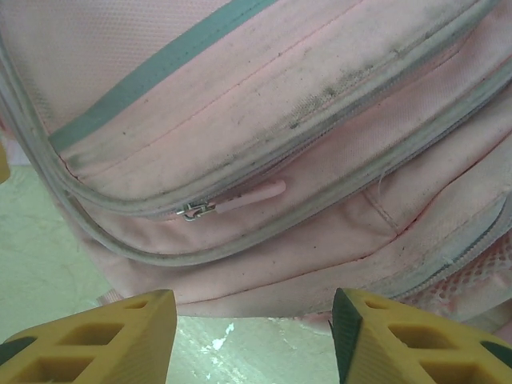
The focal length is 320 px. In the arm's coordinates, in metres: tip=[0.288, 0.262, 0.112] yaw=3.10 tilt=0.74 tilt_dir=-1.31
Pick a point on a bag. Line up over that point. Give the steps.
Bag: pixel (248, 156)
Going straight down, the gripper lands at: (281, 293)
Offset right in the picture ≈ -0.007 m
Offset up in the picture ≈ 0.051 m
Picture right, in the arm's axes = (cos(yaw), sin(yaw)) = (cos(3.10), sin(3.10)) = (-0.999, 0.042)
Picture up, in the arm's axes = (-sin(yaw), cos(yaw)) = (-0.042, -0.999)
Move = offset right · picture right + offset up · picture up = -0.007 · (-0.999, 0.042) + 0.051 · (-0.042, -0.999) = (0.005, -0.051) m
Goal = tip + move = (0.288, 0.262) + (0.005, -0.051) = (0.293, 0.211) m
Length of the move = √(0.005² + (-0.051)²) = 0.051 m
Lined up already (within 0.02 m)? 0.051 ≥ 0.02, so no
